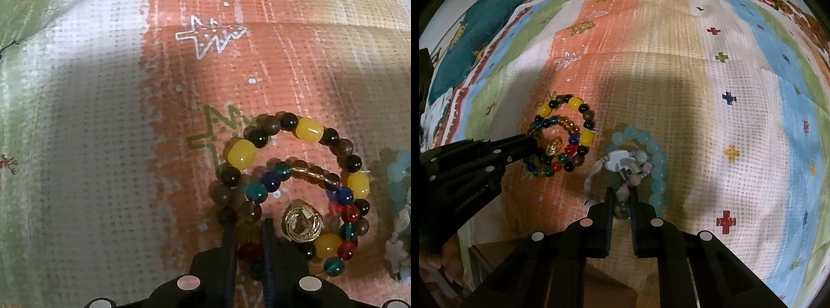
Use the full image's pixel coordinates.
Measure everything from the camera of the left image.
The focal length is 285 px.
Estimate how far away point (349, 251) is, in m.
0.129
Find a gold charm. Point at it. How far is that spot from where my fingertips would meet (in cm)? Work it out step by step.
Where the fingertips would meet: at (247, 235), depth ≈ 13.1 cm
Gold charm: at (303, 222), depth ≈ 13.3 cm
Ahead = object depth − fingertip depth = 13.3 − 13.1 = 0.2 cm
Right of the fingertips ≈ 2.7 cm
Down from the fingertips ≈ -0.5 cm
Total distance = √(ahead² + right² + down²) = √(0.2² + 2.7² + (-0.5)²) = 2.8 cm
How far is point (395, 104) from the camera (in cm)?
16.5
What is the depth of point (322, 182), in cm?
14.2
